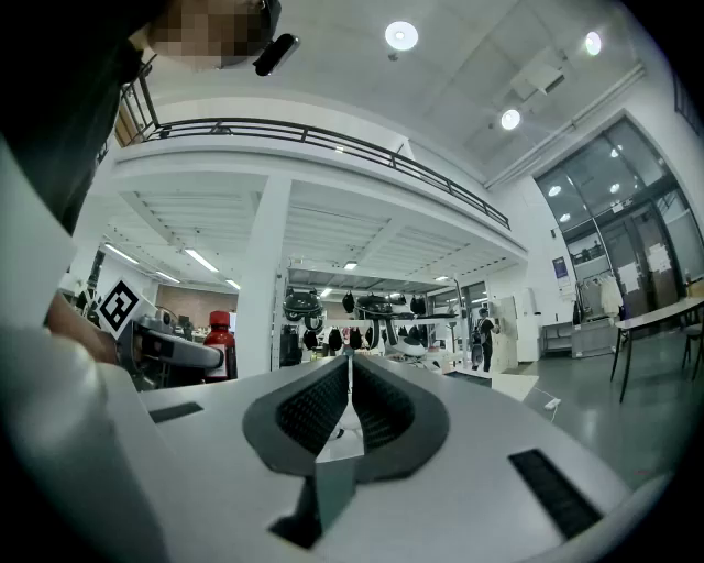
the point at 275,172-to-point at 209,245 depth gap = 1.6 meters
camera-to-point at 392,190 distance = 1.8 meters
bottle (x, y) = 220,343
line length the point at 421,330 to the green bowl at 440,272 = not in this picture
